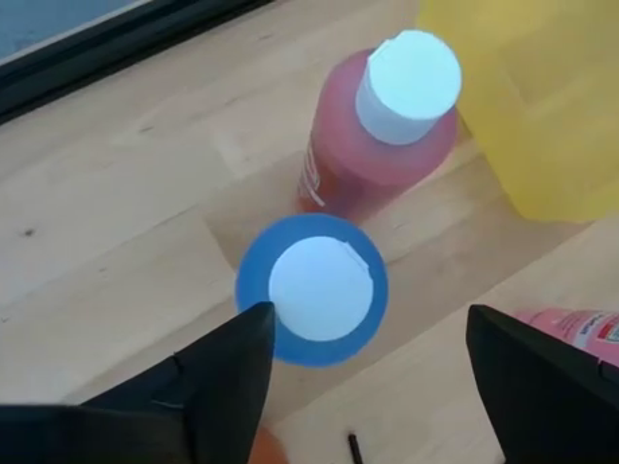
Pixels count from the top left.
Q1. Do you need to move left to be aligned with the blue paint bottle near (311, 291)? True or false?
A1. true

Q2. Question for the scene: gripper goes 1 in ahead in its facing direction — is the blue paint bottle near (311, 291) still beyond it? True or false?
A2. false

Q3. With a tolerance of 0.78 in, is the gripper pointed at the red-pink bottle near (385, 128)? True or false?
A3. false

